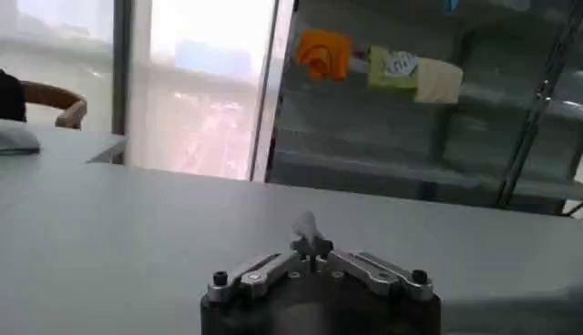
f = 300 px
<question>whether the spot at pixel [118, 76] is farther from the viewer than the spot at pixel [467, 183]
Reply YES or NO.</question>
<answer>YES</answer>
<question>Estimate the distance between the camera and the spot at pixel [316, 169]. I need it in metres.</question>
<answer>about 1.50 m</answer>
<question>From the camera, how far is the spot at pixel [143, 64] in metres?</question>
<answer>about 1.49 m</answer>
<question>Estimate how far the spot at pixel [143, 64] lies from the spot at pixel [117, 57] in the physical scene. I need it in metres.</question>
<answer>about 0.12 m</answer>
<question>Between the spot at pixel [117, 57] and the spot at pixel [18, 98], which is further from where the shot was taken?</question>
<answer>the spot at pixel [117, 57]</answer>
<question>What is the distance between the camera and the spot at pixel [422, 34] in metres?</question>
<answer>about 1.46 m</answer>
